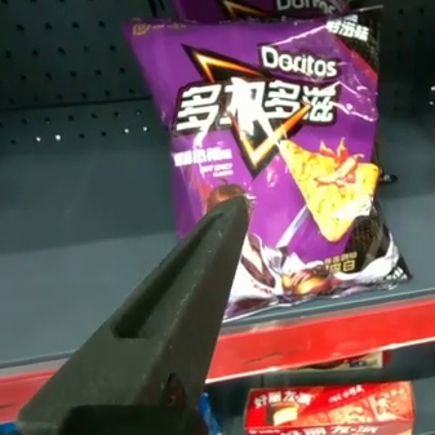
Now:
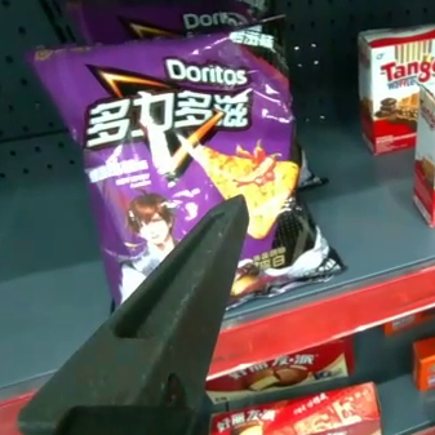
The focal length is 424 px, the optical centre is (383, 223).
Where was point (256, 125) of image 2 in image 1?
[341, 122]
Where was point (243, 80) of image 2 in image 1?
[332, 72]
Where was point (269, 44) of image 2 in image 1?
[364, 36]
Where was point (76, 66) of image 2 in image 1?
[172, 45]
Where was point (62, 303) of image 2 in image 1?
[131, 275]
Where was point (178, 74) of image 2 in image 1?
[271, 62]
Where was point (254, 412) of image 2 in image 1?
[291, 393]
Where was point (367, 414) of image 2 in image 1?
[401, 414]
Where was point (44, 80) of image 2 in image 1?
[139, 55]
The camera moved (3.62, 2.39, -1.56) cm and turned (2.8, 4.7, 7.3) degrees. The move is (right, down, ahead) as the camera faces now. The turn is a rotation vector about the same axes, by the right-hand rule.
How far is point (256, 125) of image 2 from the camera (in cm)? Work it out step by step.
Match in image 1: (341, 122)
Lens distortion: small
Without the rotation = (341, 122) rotated by (-2.8, -4.7, -7.3) degrees = (295, 151)
Disparity in x = 295 - 256 = 39 px
Pixels from centre = 295 - 383 = -88 px
Depth = (focal length * move right - pixels from centre * move ahead) / disparity = (424 * 3.62 - (-88) * (-1.56)) / 39 = (1534.88 - 137.28) / 39 = 1397.6 / 39 = 35.8 cm
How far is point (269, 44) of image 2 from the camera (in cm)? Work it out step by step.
Match in image 1: (364, 36)
Lens distortion: small
Without the rotation = (364, 36) rotated by (-2.8, -4.7, -7.3) degrees = (308, 65)
Disparity in x = 308 - 269 = 39 px
Pixels from centre = 308 - 383 = -75 px
Depth = (focal length * move right - pixels from centre * move ahead) / disparity = (424 * 3.62 - (-75) * (-1.56)) / 39 = (1534.88 - 117) / 39 = 1417.88 / 39 = 36.4 cm
